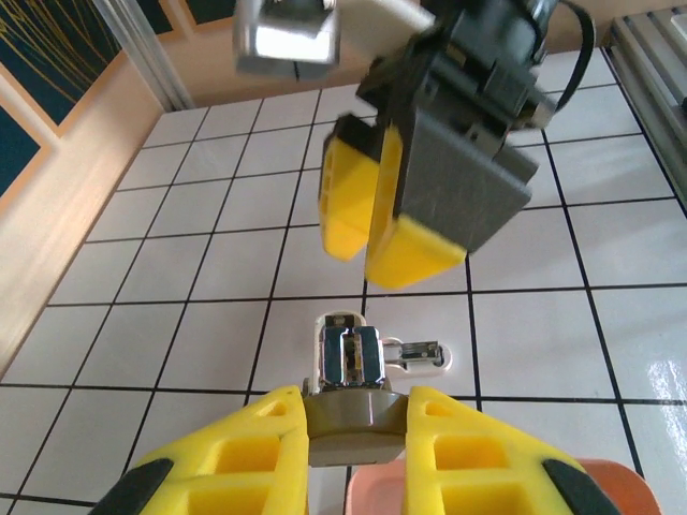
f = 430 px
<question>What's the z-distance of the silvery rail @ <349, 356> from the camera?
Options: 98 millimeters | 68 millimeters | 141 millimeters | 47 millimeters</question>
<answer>98 millimeters</answer>
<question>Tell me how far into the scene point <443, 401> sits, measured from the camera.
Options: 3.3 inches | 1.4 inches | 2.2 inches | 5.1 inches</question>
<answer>3.3 inches</answer>
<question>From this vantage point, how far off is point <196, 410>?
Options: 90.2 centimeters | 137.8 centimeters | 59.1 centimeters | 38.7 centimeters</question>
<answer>38.7 centimeters</answer>
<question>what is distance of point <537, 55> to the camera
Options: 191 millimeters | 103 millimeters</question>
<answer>191 millimeters</answer>
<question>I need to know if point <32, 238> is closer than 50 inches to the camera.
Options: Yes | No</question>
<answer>Yes</answer>
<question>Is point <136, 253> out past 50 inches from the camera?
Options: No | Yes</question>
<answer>No</answer>
